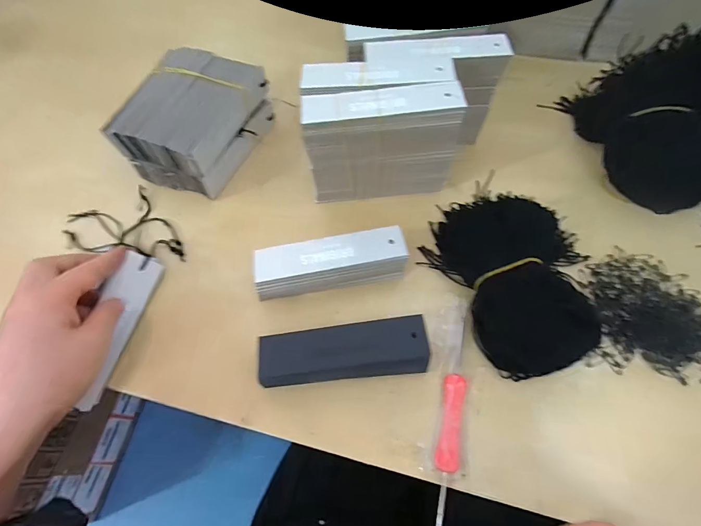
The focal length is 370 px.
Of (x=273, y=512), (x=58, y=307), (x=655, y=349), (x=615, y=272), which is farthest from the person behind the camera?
(x=273, y=512)

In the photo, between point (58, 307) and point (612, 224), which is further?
point (612, 224)

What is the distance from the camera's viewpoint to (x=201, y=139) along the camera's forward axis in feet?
1.099

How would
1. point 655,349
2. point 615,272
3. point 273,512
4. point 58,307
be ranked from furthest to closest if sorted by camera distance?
1. point 273,512
2. point 615,272
3. point 655,349
4. point 58,307

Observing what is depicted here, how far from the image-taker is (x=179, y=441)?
0.958 meters

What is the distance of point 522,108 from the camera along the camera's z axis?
0.433 m

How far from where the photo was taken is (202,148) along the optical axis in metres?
0.339

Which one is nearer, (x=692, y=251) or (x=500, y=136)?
(x=692, y=251)

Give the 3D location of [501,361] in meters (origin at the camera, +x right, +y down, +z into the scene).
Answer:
(0.115, 0.075, 0.279)

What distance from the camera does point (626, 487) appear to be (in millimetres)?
243

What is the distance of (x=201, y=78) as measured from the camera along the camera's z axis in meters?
0.363

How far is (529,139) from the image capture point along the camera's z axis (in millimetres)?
404

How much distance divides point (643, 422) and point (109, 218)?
1.623ft

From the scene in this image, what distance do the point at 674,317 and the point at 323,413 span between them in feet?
0.951

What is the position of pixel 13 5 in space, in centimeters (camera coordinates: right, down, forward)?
(-51.8, -39.5, 56.3)

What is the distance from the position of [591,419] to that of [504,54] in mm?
301

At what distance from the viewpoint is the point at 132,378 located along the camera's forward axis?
0.296 m

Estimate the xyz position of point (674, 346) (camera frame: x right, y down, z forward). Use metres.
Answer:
(0.248, 0.064, 0.280)

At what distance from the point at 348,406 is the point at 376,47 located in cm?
30.7

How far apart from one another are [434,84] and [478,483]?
0.973ft

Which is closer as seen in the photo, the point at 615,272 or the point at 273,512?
the point at 615,272

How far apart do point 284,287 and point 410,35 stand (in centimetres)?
25.3

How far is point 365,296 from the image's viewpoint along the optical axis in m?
0.326
